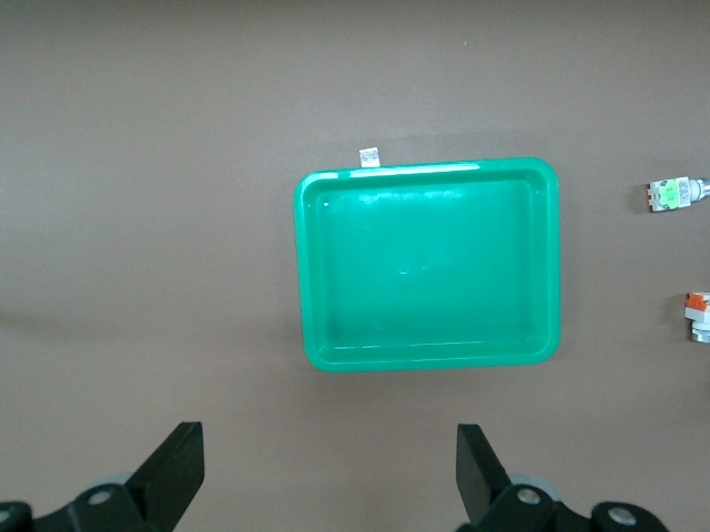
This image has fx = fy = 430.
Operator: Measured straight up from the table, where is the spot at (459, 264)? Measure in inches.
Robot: about 0.0 inches
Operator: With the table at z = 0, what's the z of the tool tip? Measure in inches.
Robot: about 16.7 inches
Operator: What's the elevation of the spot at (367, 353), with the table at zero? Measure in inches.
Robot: about 0.7 inches
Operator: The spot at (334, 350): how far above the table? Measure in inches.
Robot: about 0.7 inches
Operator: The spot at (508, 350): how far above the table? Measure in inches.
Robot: about 1.0 inches
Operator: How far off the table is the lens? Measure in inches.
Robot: about 22.7 inches
